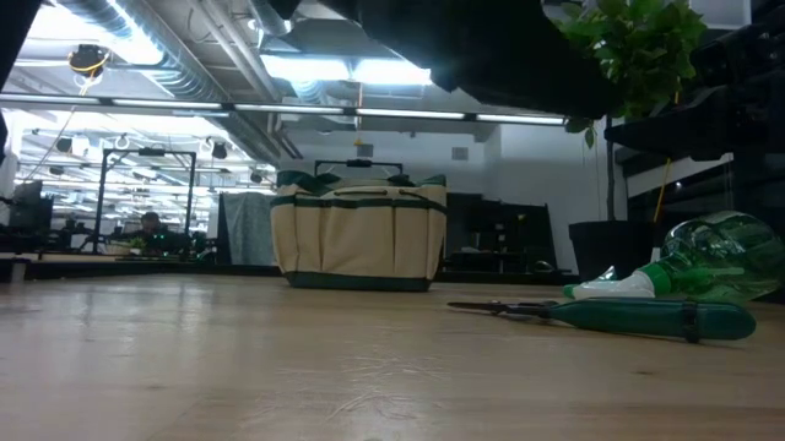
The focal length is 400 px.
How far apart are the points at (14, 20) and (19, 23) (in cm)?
0.4
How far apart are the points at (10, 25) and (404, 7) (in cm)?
42.3
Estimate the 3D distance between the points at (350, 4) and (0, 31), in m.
0.355
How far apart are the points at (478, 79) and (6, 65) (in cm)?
44.6
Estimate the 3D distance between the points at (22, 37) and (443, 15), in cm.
44.1
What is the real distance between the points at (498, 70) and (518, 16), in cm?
2.5
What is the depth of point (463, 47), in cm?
18.5
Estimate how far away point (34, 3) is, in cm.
37.0
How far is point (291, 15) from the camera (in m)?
0.266
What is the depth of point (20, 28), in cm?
36.9
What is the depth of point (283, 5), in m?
0.255
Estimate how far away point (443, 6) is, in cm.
14.4
